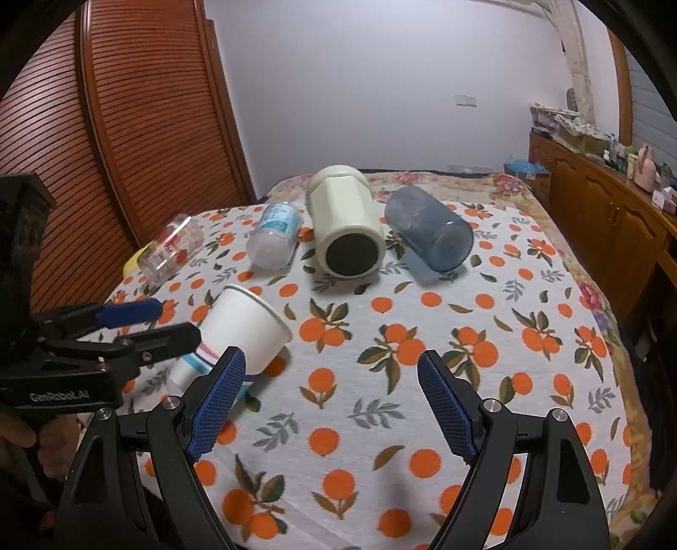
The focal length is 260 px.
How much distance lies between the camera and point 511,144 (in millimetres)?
1561

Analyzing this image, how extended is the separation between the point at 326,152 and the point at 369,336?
215.4cm

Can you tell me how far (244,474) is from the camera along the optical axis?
13.5 cm

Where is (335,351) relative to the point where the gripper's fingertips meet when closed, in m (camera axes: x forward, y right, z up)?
(0.081, 0.002, -0.022)

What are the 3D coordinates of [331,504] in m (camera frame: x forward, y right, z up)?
(0.116, 0.000, -0.138)

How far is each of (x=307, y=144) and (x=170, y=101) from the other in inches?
56.66

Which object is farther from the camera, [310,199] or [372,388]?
[310,199]

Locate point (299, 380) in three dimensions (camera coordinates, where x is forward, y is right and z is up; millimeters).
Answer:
(193, -25, -78)

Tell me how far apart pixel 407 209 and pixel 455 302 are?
4.57 inches

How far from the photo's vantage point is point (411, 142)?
1827 millimetres

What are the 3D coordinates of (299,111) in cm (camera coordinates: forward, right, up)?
(182.8, -26.6, 140.6)

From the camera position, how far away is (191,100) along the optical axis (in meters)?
0.836

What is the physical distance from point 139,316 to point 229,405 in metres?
0.139

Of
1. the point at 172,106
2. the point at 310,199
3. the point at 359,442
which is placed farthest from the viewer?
the point at 172,106

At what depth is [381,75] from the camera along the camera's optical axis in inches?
59.13

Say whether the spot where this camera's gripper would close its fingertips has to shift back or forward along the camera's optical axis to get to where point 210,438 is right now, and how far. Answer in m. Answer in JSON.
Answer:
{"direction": "back", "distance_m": 0.057}

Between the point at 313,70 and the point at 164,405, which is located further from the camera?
the point at 313,70

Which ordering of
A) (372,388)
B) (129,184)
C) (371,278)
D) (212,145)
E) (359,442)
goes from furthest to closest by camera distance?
1. (212,145)
2. (129,184)
3. (371,278)
4. (372,388)
5. (359,442)

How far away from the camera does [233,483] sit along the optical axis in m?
0.129

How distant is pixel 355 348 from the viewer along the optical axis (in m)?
0.210

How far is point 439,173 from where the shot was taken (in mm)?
1272

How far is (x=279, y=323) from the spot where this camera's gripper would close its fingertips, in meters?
0.065

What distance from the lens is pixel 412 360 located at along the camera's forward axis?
191 mm

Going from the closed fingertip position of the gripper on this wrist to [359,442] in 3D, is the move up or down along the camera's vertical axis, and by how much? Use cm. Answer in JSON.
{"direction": "down", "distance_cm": 7.1}

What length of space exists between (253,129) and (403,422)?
97.01 inches

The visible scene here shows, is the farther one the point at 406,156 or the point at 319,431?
the point at 406,156

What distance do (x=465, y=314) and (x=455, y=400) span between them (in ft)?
0.529
